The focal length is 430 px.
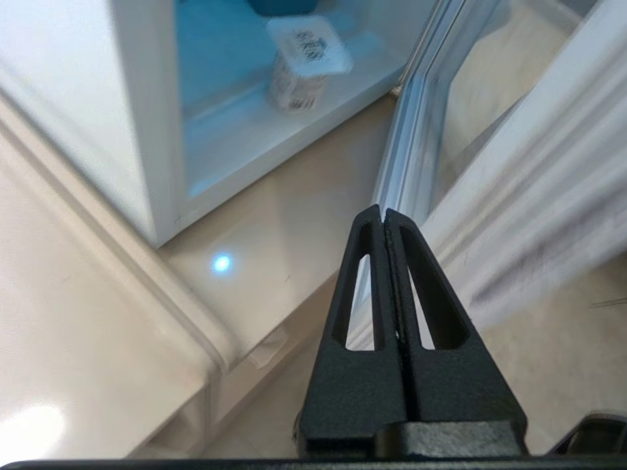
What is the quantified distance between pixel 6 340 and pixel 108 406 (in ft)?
0.29

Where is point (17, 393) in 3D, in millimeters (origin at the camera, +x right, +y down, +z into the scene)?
(-200, 108, 302)

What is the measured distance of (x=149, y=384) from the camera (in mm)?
319

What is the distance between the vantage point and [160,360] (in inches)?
12.99

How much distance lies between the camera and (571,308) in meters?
1.58

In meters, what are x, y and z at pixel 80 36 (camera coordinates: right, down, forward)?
(-0.113, -0.097, 0.216)

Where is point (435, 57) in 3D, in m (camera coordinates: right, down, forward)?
(0.135, -0.197, 0.463)

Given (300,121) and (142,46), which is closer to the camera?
(142,46)

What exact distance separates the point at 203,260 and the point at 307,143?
16.2 centimetres

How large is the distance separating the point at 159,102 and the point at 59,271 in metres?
0.19

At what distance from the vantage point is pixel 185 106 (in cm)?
39.8

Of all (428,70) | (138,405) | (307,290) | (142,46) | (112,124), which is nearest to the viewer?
(142,46)

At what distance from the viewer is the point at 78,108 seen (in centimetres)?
28.5

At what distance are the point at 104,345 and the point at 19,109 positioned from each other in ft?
0.75

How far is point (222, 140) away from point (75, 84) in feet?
0.46

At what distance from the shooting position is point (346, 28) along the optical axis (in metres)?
0.51

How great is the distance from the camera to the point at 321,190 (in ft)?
1.46

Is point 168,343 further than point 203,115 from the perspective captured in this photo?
No

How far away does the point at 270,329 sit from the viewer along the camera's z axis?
36.3 centimetres

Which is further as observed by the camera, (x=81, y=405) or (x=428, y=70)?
(x=428, y=70)

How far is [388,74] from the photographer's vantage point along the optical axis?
49.0 cm

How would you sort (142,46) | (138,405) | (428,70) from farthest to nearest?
1. (428,70)
2. (138,405)
3. (142,46)

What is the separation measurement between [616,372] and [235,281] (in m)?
1.74
